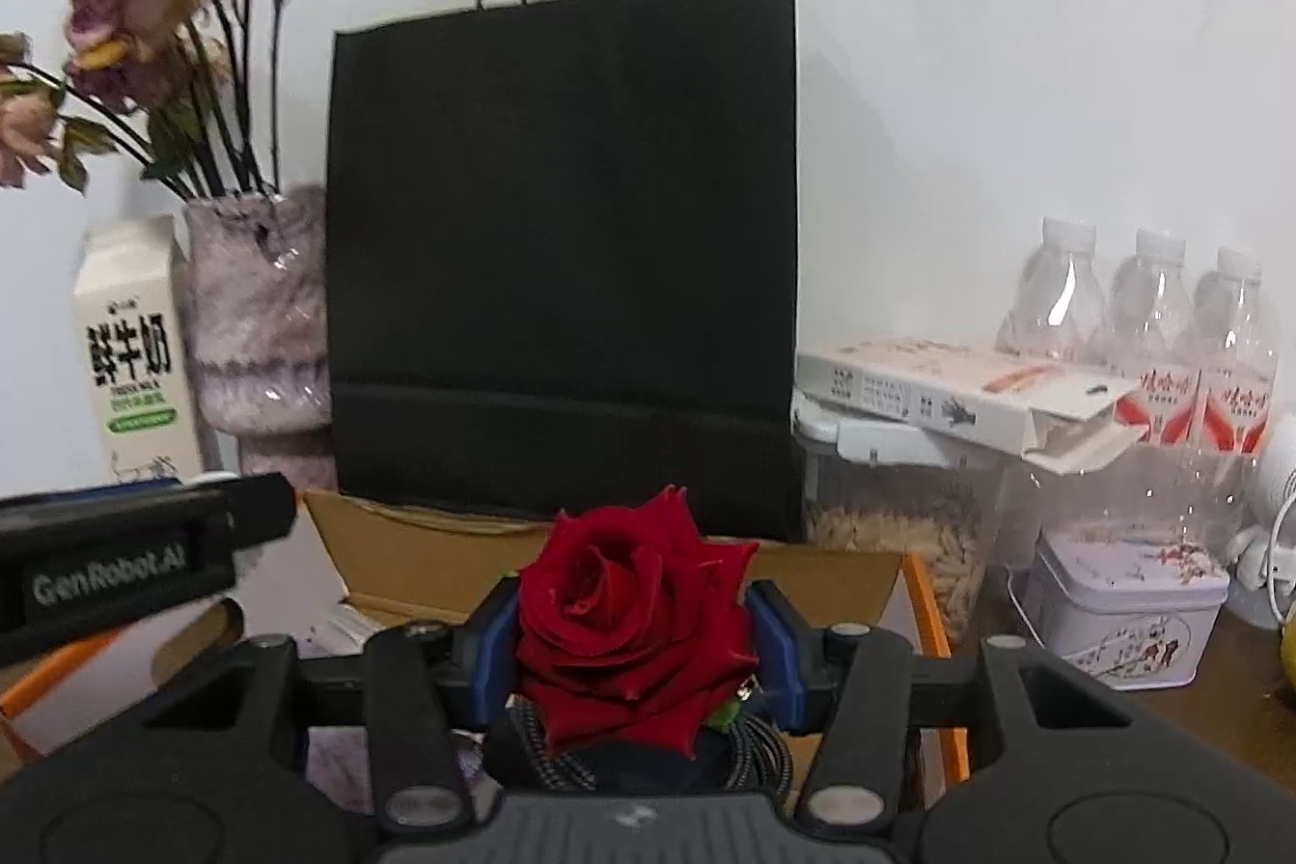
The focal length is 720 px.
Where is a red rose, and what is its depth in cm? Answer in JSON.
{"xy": [633, 642], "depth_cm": 12.0}
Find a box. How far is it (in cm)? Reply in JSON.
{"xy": [1040, 411], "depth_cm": 25.8}
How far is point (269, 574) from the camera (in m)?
0.335
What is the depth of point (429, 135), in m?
0.328
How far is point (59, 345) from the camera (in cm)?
61.3
